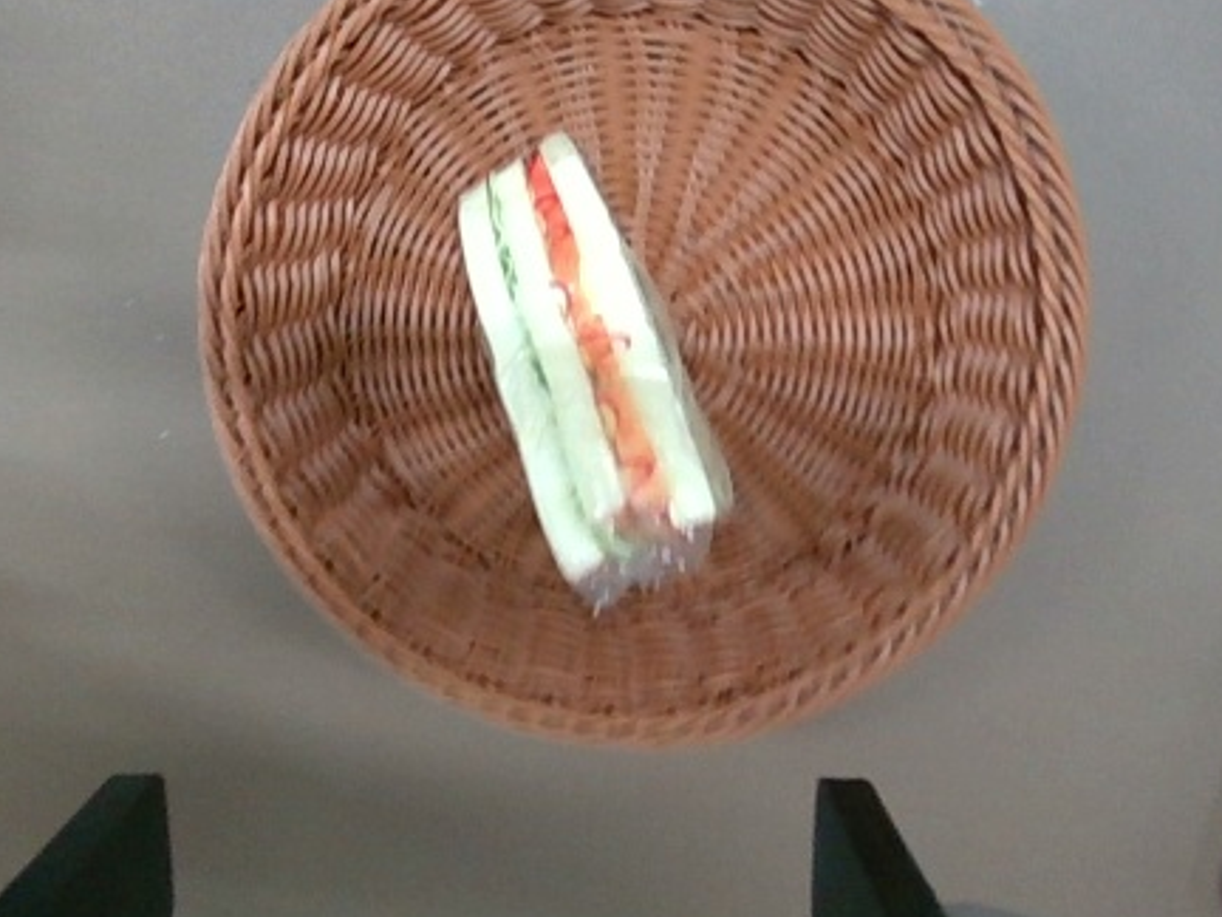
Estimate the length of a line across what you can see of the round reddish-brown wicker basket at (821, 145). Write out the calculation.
Actual size ≈ 28.8 cm
Edges: (202, 307), (1084, 307)
Size in the image = 1084 - 202 = 882 px
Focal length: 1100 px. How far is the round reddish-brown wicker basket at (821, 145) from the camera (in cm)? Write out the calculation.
Distance from the camera = focal length · actual size / size in the image = 1100 · 28.8 / 882 = 35.9 cm
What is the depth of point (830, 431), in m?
0.408
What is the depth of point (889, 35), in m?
0.343
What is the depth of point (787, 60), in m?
0.377
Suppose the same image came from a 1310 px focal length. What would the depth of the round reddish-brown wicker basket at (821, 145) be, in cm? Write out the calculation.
Distance from the camera = focal length · actual size / size in the image = 1310 · 28.8 / 882 = 42.8 cm
